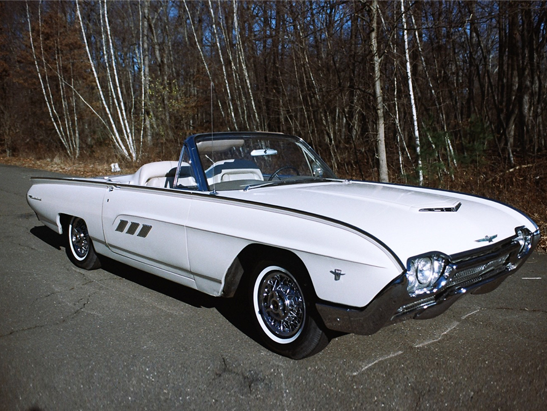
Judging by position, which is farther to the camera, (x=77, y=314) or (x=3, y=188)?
(x=3, y=188)

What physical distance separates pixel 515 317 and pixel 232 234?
225 centimetres

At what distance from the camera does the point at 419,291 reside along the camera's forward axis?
102 inches

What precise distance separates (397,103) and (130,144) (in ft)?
33.7

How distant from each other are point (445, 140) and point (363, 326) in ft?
24.5

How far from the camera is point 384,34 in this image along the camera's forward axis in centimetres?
1143

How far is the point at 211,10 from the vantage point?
17.0 meters

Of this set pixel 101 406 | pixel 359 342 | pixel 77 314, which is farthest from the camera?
pixel 77 314

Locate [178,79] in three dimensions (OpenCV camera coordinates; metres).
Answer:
(-4.91, -6.54, 24.95)

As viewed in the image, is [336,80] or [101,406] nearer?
[101,406]

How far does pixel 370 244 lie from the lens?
256cm

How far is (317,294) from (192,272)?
1.19 m

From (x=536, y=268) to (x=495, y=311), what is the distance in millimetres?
1614

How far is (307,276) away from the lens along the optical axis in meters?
2.87

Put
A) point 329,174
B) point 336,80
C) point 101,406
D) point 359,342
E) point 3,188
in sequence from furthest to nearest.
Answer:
point 336,80 > point 3,188 > point 329,174 > point 359,342 > point 101,406

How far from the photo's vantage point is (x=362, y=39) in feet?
35.6

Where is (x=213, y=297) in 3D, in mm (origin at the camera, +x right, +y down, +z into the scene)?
(-524, 803, 4182)

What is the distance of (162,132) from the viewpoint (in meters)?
18.0

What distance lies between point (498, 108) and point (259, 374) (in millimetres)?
12635

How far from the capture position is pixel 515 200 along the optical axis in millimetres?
7629

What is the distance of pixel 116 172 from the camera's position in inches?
584

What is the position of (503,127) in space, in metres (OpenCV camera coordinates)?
(6.09, -2.05, 12.60)
